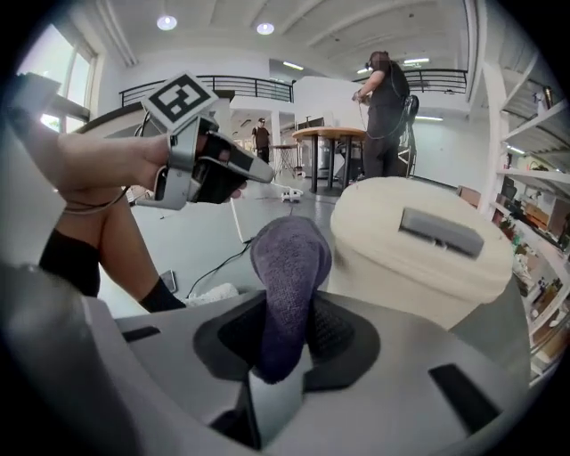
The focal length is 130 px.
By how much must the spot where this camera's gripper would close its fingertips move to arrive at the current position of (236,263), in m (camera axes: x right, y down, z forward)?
(-0.227, 0.133, 0.494)

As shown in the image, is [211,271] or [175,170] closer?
[175,170]

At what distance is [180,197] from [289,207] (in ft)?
3.666

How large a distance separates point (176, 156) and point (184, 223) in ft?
3.981

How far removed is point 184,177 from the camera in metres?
0.122

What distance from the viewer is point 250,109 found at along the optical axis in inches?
145.75

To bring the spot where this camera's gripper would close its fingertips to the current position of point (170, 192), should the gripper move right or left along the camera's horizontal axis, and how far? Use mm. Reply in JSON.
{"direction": "left", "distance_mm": 121}

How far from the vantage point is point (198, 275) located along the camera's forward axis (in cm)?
52.1

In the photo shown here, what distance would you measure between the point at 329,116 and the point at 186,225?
418.9cm

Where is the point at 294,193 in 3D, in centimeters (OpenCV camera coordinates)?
(10.1, -35.5, 153.9)

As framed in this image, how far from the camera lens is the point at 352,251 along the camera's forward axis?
0.400 feet

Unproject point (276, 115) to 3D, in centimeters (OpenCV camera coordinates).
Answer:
(-34.5, -407.2, 419.5)

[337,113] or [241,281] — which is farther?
[337,113]

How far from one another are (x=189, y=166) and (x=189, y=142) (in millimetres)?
25

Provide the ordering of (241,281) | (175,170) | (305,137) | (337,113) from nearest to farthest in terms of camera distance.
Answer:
(175,170) < (241,281) < (305,137) < (337,113)

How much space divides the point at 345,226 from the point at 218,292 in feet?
1.461

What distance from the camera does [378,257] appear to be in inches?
3.80

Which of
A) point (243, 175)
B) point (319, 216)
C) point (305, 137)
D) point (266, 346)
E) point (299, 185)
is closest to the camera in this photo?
point (266, 346)

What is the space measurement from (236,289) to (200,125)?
467 mm

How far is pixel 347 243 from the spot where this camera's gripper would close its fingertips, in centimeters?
7.7

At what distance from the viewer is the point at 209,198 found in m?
0.185

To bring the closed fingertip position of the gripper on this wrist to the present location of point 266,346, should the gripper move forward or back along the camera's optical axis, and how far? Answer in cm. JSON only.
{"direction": "back", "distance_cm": 2.7}

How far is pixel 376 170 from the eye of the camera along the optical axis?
1006 millimetres

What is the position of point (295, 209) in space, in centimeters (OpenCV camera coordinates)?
(8.5, -12.7, 118.3)

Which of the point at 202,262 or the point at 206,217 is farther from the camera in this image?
the point at 206,217

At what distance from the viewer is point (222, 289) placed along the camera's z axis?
1.329 ft

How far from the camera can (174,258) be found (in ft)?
2.013
